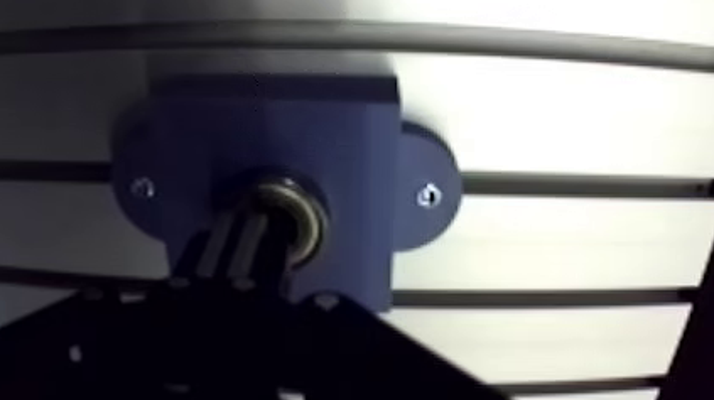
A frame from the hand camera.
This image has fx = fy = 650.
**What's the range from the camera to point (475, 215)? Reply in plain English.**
Depth: 22.6 cm.

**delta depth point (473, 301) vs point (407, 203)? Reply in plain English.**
Point (473, 301) is farther by 3.8 cm.

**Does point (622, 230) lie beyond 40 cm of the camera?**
No

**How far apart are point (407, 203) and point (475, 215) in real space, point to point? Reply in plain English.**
Looks like 3.0 cm.

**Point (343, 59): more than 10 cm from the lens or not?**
Yes

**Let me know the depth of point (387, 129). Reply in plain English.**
The depth is 18.5 cm.

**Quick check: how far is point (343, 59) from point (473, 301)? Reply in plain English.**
They're about 10.8 cm apart.

